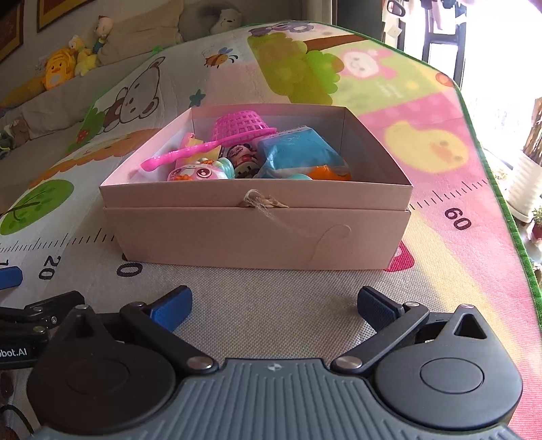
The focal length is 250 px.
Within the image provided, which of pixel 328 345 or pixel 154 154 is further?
pixel 154 154

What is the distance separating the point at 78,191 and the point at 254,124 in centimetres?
25.4

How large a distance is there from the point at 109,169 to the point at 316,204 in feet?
1.07

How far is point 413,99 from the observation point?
1.112ft

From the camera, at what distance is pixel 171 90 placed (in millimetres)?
508

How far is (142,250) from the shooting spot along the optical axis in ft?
0.54

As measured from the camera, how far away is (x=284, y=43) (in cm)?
42.6

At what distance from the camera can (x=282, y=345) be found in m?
0.13

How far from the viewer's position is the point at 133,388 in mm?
42

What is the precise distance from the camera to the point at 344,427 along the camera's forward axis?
0.117 feet

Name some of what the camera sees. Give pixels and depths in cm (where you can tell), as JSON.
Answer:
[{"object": "cardboard box", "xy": [257, 230], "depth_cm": 14.7}, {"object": "toys", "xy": [237, 159]}]

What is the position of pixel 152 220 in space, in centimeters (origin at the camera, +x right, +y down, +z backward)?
(-7.6, -0.5, -14.4)

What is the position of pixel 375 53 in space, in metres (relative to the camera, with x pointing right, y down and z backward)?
(0.201, -0.349, -0.384)

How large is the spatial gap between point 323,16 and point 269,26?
274mm

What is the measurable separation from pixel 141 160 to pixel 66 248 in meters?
0.12

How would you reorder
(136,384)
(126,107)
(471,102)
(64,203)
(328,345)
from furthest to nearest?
(471,102), (126,107), (64,203), (328,345), (136,384)

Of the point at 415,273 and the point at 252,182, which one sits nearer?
the point at 252,182

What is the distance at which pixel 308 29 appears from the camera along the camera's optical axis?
16.89 inches
